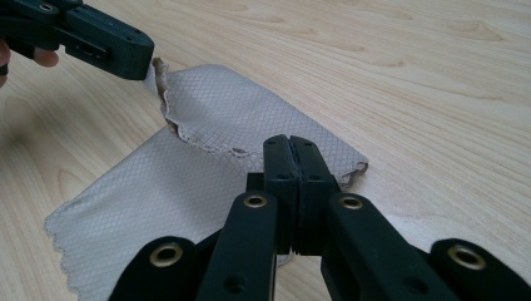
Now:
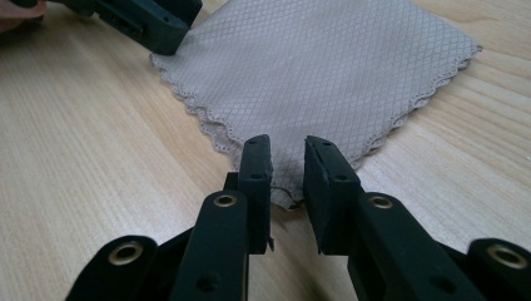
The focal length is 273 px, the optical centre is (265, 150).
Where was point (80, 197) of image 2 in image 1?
out of view
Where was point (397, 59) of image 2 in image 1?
hidden
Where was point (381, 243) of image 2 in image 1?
on the gripper
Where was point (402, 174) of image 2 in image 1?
out of view
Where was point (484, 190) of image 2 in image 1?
out of view
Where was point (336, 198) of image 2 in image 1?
on the gripper
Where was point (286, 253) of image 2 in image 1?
out of view
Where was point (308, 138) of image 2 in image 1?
on the gripper
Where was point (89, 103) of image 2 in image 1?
out of view
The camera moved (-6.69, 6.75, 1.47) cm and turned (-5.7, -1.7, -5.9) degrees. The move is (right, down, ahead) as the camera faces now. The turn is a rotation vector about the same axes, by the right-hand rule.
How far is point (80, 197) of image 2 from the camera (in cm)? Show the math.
Same point in image 1: out of view, so can't triangulate
Depth: about 12.3 cm
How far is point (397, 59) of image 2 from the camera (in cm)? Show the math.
Same point in image 1: hidden, so can't triangulate
Depth: about 13.8 cm
